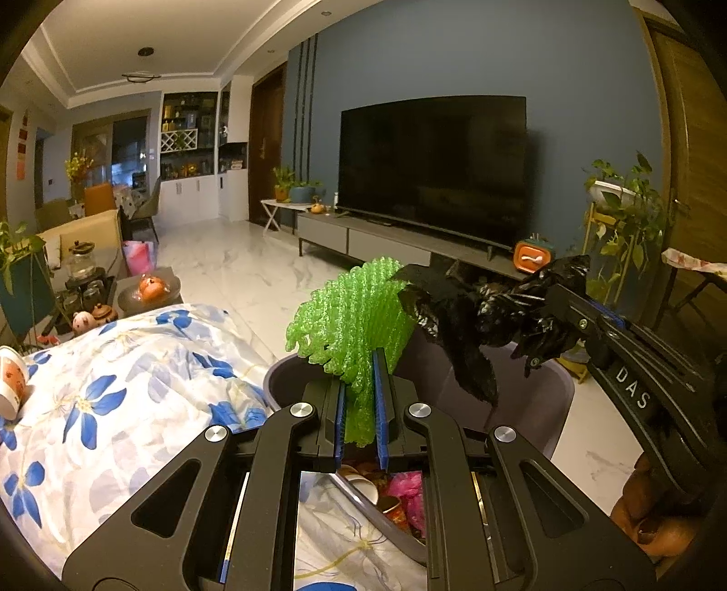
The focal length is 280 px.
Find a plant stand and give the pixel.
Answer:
(600, 217)

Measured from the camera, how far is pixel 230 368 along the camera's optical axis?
0.277m

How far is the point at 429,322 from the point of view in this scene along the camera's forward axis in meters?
0.131

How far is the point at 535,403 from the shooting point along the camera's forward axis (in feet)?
0.783

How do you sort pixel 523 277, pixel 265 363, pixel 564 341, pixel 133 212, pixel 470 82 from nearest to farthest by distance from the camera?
pixel 564 341, pixel 265 363, pixel 523 277, pixel 470 82, pixel 133 212

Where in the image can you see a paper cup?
(14,382)

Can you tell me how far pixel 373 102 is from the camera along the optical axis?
186.8 cm

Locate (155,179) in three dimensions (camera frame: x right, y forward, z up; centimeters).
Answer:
(-343.7, 339.3, 186.1)

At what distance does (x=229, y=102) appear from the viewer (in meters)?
3.259

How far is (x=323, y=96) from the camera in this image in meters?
2.255

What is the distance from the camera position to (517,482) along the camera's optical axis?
1.70 inches

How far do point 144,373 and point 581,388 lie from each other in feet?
4.952

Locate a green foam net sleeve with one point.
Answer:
[352,318]

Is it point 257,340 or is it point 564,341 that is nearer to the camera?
point 564,341

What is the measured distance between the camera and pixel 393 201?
5.977 ft

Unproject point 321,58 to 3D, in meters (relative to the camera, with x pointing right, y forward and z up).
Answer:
(-0.421, 2.119, 2.434)

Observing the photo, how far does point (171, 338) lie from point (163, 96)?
205.30 inches

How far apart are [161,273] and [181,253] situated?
6.868ft

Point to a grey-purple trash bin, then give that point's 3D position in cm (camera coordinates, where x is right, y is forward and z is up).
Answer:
[541, 409], at (18.8, 22.5, -12.4)

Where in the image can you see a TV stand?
(409,246)

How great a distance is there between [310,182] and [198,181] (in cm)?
270.1

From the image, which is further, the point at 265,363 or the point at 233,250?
the point at 233,250

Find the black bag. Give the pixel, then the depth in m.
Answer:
(473, 328), 0.136 m
